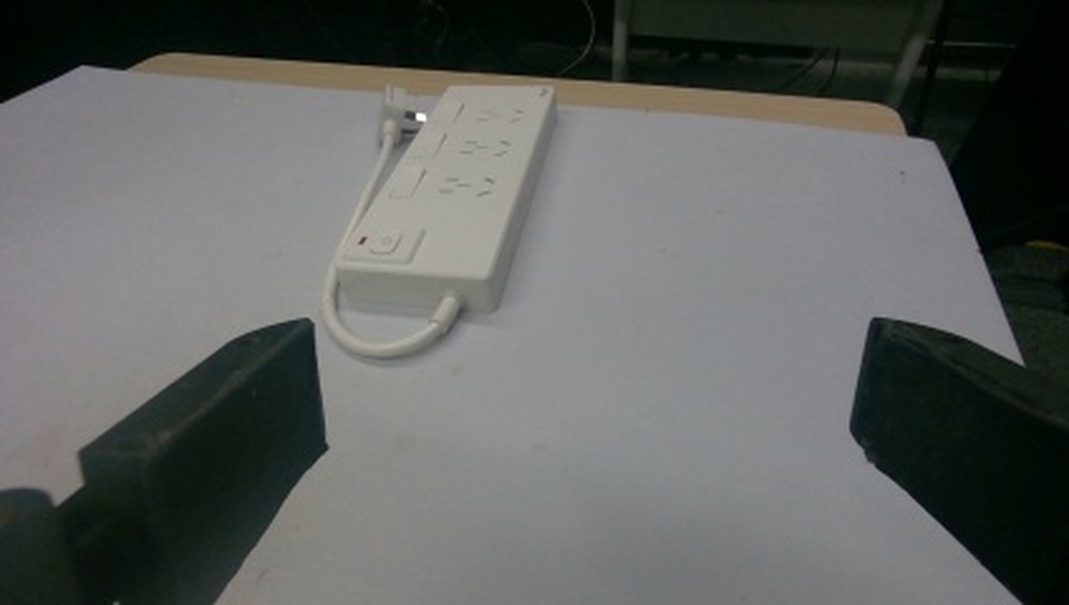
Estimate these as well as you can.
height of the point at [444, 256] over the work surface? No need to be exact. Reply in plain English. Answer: It's 1 inch up.
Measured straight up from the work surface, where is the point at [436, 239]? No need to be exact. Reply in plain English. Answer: It's 1 inch up.
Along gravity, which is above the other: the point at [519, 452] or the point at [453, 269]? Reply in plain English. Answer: The point at [453, 269] is higher.
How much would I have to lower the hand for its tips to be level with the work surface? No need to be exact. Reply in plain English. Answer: The drop is 5 inches.
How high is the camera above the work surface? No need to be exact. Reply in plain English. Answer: It's 8 inches up.
